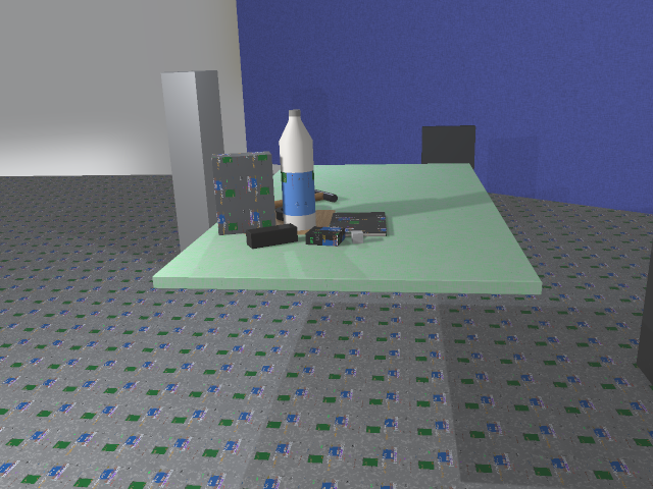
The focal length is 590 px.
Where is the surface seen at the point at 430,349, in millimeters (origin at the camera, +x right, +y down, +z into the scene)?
(401, 409, 2286)

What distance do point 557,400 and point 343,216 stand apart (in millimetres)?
951

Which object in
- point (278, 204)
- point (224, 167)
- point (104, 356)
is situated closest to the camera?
point (224, 167)

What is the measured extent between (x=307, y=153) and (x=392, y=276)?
473 mm

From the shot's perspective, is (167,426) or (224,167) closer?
(224,167)

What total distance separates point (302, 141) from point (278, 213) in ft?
0.85

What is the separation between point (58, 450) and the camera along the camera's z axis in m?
1.75

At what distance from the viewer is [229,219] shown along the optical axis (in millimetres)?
1543

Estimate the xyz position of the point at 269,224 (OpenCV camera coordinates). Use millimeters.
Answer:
(-151, -53, 1569)

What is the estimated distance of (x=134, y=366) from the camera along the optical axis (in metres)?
2.24

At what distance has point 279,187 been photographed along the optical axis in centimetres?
213.7

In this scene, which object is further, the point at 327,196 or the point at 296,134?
the point at 327,196

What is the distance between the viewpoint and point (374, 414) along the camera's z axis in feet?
6.17

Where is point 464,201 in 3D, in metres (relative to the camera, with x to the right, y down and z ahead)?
(0.430, -0.135, 1.836)

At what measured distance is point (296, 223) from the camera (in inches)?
61.65

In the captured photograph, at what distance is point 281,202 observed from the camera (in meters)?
1.81

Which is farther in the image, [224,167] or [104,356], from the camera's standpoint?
[104,356]

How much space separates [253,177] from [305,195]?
0.467 feet

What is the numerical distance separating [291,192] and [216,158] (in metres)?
0.21

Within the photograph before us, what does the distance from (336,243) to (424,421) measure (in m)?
0.74

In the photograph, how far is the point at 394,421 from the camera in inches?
72.39

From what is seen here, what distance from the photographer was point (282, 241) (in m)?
1.45

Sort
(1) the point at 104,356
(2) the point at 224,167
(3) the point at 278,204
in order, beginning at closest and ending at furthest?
(2) the point at 224,167 → (3) the point at 278,204 → (1) the point at 104,356
